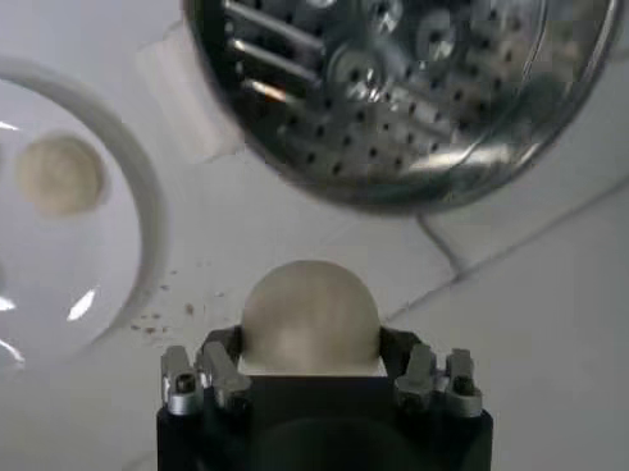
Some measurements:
Can you tell me which is farther away, pixel <145, 287> or pixel <500, 35>?
pixel <145, 287>
Can you tell me which is farther away, pixel <200, 328> or pixel <319, 433>?
pixel <200, 328>
Can you tell me which is farther away, pixel <570, 364> or pixel <399, 228>?
pixel <570, 364>
Can you tell how far pixel <369, 73> is from the camera? Report lengths in cm.
33.3
how far is it pixel <319, 433> to pixel <145, 287>
Report lengths in cm.
42.2
how far pixel <369, 73> from pixel <570, 364>
Report lengths in cm.
58.3
